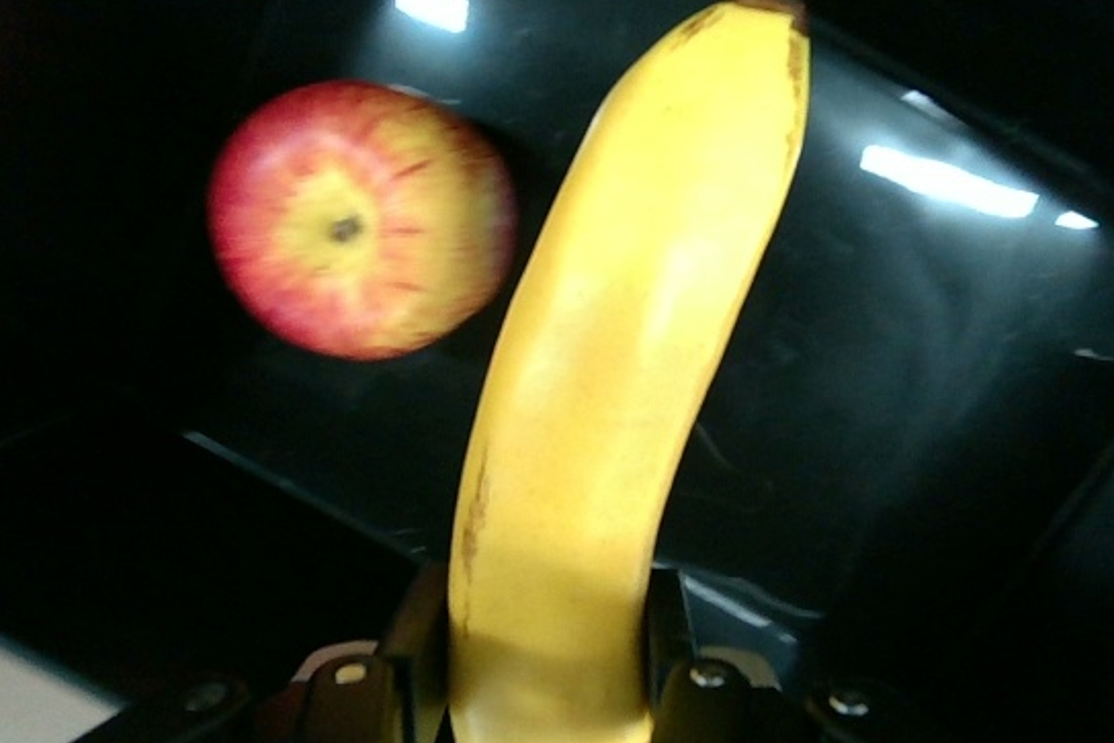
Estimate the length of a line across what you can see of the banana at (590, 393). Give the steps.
Physical span ≈ 3.5 cm
Endpoints: (490, 368), (692, 420)
Span in the image = √((692 - 490)² + (420 - 368)²) = 209 px
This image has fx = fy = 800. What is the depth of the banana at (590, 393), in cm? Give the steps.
Distance = focal length × physical span / span in the image = 800 × 3.5 / 209 = 13.4 cm
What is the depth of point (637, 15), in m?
0.235
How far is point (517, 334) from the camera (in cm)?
13.0
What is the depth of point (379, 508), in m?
0.282
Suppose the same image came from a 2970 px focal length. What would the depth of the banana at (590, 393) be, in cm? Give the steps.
Distance = focal length × physical span / span in the image = 2970 × 3.5 / 209 = 49.7 cm
